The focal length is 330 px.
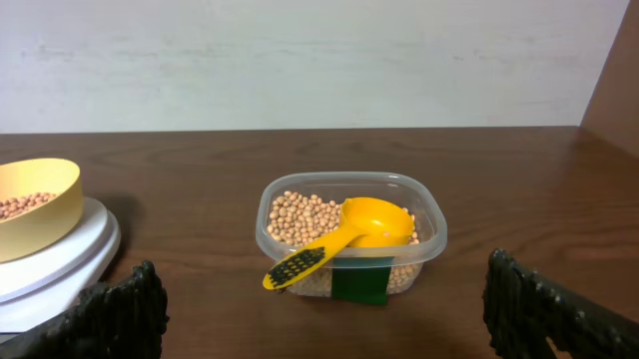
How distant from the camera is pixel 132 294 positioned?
8.2 centimetres

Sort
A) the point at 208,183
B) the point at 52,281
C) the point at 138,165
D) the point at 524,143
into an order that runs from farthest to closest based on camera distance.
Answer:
the point at 524,143 → the point at 138,165 → the point at 208,183 → the point at 52,281

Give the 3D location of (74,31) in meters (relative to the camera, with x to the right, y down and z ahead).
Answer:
(-0.386, -0.234, 0.511)

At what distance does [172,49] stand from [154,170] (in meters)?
0.21

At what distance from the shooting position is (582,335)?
6.1cm

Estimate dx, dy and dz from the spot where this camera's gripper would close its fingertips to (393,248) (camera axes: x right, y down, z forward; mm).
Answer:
(58, 18, 147)

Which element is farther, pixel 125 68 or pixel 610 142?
pixel 610 142

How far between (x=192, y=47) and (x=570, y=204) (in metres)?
0.60

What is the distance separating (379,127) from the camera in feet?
2.05

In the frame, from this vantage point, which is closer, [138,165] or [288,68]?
[138,165]

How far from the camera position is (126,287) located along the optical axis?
81 millimetres

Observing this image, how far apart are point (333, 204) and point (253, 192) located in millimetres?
146

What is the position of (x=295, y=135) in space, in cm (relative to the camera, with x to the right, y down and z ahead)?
(-3.9, -7.9, 59.7)

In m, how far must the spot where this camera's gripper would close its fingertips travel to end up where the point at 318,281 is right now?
0.18

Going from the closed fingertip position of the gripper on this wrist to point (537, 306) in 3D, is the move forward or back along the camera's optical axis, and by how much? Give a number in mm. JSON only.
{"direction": "back", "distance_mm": 23}

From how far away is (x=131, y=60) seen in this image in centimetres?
53.7

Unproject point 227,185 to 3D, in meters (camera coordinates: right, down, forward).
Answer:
(-0.124, 0.011, 0.448)

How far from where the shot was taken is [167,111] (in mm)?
583

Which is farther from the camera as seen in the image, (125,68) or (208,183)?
(125,68)

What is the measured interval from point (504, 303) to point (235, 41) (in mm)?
551

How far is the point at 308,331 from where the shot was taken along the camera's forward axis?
0.26 meters

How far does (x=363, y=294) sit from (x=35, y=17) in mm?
632

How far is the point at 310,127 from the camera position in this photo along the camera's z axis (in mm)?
617

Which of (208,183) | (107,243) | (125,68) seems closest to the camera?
(107,243)

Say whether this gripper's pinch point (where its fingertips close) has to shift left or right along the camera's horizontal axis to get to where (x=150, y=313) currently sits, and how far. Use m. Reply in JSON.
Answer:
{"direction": "left", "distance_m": 0.046}

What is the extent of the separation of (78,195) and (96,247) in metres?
0.05

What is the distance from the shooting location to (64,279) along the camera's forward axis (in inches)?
10.83
